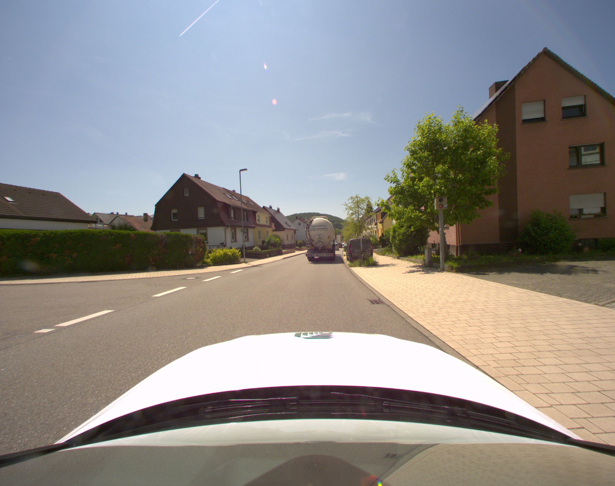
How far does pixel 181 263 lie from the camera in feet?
50.7

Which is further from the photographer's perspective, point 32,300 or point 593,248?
point 593,248

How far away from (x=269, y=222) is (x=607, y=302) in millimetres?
39485

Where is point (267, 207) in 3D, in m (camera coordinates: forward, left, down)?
(53.22, 9.05, -7.89)

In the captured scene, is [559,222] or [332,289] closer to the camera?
[332,289]

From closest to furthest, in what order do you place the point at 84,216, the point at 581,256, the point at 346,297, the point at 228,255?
the point at 346,297
the point at 581,256
the point at 228,255
the point at 84,216

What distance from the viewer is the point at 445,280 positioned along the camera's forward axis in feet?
26.9

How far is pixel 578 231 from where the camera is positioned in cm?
1289

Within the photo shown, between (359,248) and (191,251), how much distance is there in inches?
465

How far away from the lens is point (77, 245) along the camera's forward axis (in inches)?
496

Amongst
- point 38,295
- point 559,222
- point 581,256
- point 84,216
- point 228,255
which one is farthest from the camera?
point 84,216

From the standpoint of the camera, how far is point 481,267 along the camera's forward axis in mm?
9938

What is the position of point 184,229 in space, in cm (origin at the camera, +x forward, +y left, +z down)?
(2745, 1433, -158)

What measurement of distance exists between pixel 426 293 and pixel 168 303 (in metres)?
7.20

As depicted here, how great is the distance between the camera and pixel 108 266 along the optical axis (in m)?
13.4

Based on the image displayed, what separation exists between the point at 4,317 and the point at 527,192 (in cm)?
2143

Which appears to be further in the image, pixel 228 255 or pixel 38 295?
pixel 228 255

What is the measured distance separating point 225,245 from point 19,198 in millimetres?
21096

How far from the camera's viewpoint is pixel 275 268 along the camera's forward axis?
16151 millimetres

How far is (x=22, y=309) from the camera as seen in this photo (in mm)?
6250

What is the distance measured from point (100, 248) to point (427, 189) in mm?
17670

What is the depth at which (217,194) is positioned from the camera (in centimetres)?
2915

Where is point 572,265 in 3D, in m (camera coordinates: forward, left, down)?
(9.10, -10.41, 0.88)
